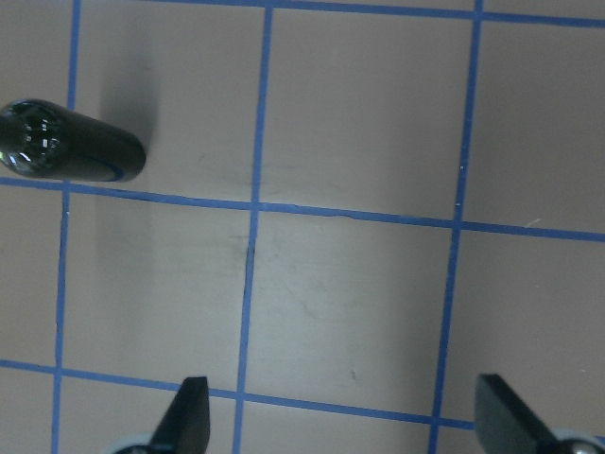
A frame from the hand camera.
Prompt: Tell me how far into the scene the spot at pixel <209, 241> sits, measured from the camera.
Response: I'd estimate 53.9 cm.

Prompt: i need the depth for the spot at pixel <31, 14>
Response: That's 54.1 cm.

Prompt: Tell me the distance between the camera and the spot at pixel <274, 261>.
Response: Its depth is about 53.4 cm.

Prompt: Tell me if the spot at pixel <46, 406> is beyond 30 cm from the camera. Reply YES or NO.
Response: YES

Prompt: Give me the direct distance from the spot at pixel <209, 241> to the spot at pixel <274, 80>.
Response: They're about 21.0 cm apart.

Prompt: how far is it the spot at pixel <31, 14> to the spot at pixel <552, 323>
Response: Looks like 73.6 cm.

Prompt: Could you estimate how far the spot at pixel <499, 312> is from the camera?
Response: 51.5 cm or so.

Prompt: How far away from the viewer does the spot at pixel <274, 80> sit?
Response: Estimated at 52.1 cm.

